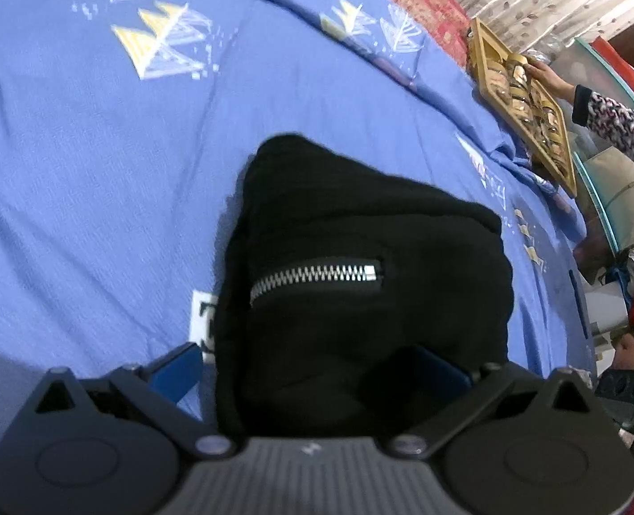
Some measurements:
Q1. Which is nearest the camera out of the spot at (241, 94) and the spot at (484, 97)?
A1. the spot at (241, 94)

Q2. Give the pixel coordinates of the black pants.
A2. (347, 247)

Q3. Depth of the blue patterned bedsheet at (79, 194) from the viewer? Roughly is fine. Spell it out.
A3. five inches

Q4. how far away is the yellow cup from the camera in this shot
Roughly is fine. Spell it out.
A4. not in the image

Q5. Give the pixel coordinates of a silver zipper.
A5. (315, 276)

